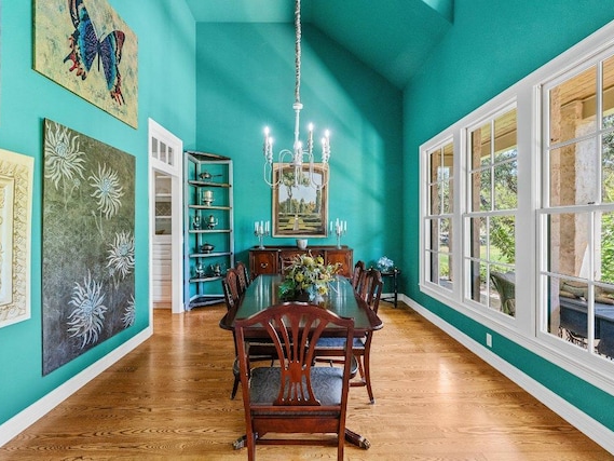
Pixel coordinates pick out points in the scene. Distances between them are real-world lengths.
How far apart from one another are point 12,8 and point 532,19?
11.7ft

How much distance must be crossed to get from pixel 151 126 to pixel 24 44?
1750 mm

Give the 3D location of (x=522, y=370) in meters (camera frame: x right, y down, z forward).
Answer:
(1.71, 1.11, 2.63)

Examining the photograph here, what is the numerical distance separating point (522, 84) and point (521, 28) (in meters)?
0.44

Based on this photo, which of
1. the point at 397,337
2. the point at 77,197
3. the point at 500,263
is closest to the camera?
the point at 77,197

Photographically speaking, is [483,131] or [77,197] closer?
[77,197]

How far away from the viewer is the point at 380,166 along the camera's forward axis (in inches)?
222

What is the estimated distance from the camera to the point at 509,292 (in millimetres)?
2942

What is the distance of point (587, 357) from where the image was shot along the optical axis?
2.05m

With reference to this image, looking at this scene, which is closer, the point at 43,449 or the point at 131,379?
the point at 43,449

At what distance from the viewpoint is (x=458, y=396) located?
248 cm

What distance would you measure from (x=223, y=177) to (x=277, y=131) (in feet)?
3.94

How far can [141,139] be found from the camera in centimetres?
361

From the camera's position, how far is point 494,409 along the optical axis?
7.60 feet

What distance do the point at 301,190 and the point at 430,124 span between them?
7.22ft

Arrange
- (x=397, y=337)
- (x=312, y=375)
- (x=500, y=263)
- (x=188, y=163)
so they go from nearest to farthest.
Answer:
(x=312, y=375)
(x=500, y=263)
(x=397, y=337)
(x=188, y=163)

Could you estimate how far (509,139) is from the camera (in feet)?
9.82

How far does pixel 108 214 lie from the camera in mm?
2936

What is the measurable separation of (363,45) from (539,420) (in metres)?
5.21

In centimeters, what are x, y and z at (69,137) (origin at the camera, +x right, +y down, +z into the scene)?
(-179, -70, 246)

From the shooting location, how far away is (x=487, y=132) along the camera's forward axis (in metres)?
3.37

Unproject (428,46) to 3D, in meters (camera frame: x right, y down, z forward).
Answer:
(1.57, -2.37, 4.27)

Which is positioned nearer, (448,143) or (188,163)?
(448,143)
